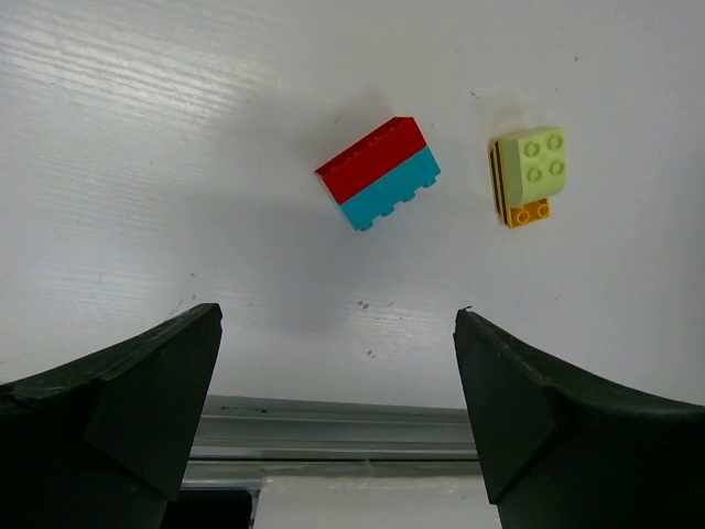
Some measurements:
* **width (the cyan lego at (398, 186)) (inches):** 0.7
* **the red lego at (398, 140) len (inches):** 2.5
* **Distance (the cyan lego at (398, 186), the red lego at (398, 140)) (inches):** 1.0
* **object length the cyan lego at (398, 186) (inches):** 2.5
